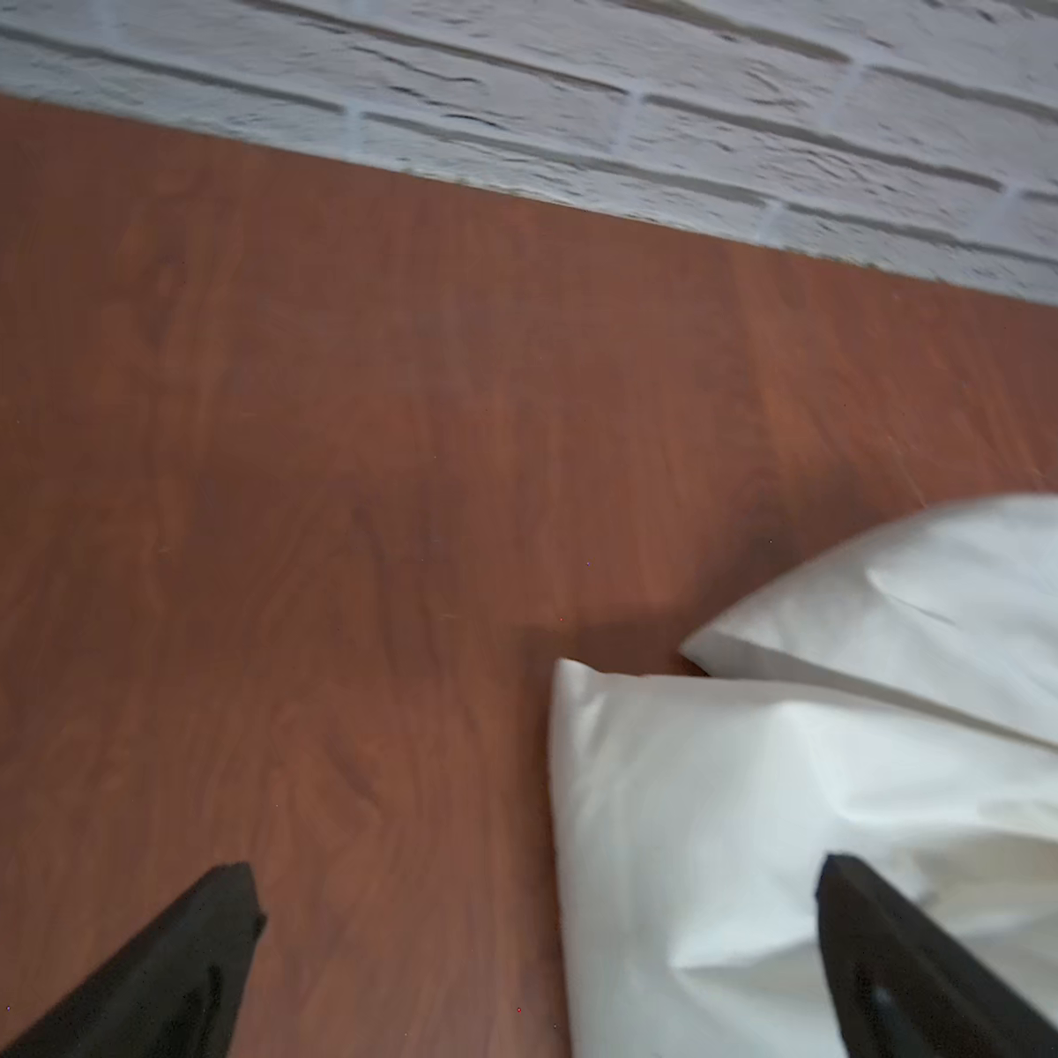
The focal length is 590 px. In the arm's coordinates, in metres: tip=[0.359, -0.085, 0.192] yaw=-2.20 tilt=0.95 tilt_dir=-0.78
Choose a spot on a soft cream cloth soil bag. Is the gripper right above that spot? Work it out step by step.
Soft cream cloth soil bag: at (972, 747)
Where the gripper would land: (453, 872)
Gap right in the picture: about 0.188 m
Gap up in the picture: about 0.041 m
Picture right, in the arm's axes = (cos(yaw), sin(yaw)) = (cos(-2.20), sin(-2.20)) = (-0.589, -0.808)
Picture up, in the arm's axes = (-sin(yaw), cos(yaw)) = (0.808, -0.589)
Move = gap right * picture right + gap up * picture up = 0.188 * (-0.589, -0.808) + 0.041 * (0.808, -0.589) = (-0.078, -0.176) m
New position = tip + move = (0.359, -0.085) + (-0.078, -0.176) = (0.281, -0.261) m
Length of the move = sqrt((-0.078)^2 + (-0.176)^2) = 0.193 m
Lined up (within 0.02 m)? 0.193 >= 0.02, so no
